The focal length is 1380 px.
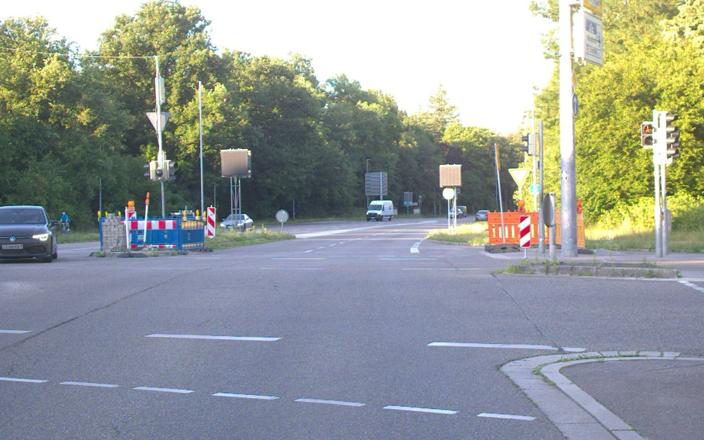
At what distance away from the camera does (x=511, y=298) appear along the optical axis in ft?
60.1

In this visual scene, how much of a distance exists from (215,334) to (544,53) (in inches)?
2564

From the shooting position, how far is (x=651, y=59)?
212ft

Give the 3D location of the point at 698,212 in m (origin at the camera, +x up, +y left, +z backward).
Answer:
(0.27, -13.19, -52.41)

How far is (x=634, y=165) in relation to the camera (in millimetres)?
59575

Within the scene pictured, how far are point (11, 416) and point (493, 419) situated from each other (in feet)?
10.7

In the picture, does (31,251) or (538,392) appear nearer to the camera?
(538,392)

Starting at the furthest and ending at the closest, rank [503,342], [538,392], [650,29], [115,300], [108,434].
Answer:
[650,29]
[115,300]
[503,342]
[538,392]
[108,434]

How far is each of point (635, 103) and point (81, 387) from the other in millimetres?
52077

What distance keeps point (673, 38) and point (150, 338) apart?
6386 centimetres

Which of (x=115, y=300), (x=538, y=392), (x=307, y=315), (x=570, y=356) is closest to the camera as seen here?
(x=538, y=392)

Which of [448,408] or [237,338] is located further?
[237,338]

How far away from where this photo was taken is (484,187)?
7263cm

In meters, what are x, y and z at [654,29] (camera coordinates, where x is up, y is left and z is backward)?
(10.84, -17.37, -79.05)

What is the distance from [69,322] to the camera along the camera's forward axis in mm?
16180

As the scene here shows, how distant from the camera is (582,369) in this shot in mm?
11697

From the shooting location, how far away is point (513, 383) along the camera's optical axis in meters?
10.8

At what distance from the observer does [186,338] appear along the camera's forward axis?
46.8 feet

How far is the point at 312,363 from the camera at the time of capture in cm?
1213

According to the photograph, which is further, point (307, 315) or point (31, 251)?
point (31, 251)

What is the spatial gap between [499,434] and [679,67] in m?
55.9

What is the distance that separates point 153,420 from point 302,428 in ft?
3.47

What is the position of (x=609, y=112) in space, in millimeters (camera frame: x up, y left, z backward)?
(4720, -11398, -60978)
